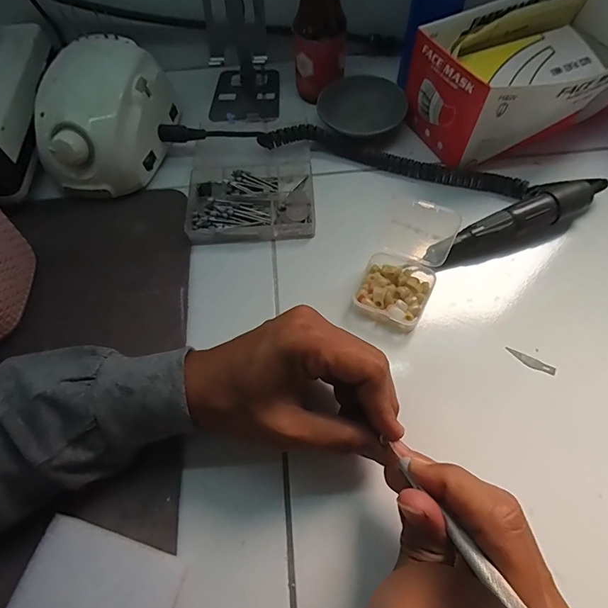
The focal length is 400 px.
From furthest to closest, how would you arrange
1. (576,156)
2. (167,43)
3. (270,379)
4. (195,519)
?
(167,43) → (576,156) → (195,519) → (270,379)

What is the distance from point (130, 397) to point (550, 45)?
50.0cm

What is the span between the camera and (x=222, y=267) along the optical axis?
0.359m

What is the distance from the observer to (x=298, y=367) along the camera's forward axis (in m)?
0.228

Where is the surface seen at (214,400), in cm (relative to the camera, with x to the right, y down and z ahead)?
(-5.3, 5.7, 23.5)

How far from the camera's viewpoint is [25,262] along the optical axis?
1.115 feet

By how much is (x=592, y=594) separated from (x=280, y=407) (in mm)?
616

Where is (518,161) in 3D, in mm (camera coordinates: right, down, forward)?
(210, -139, 406)

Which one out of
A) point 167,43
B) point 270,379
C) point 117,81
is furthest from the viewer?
point 167,43

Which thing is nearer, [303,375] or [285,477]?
[303,375]

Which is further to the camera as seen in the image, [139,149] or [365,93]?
[365,93]

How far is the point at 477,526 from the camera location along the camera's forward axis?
0.169 metres

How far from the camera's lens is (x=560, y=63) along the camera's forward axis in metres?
0.408

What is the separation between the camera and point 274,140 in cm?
41.1

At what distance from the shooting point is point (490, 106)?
1.117ft

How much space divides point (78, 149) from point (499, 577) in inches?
16.38

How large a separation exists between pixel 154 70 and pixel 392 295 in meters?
0.313

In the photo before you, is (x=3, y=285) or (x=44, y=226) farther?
(x=44, y=226)

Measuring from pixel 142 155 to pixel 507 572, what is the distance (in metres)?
0.412

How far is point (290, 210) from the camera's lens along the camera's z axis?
1.250 feet

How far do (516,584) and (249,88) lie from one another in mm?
511

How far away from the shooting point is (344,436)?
0.240 metres

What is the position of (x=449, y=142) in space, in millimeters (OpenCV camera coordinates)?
(137, -152, 390)
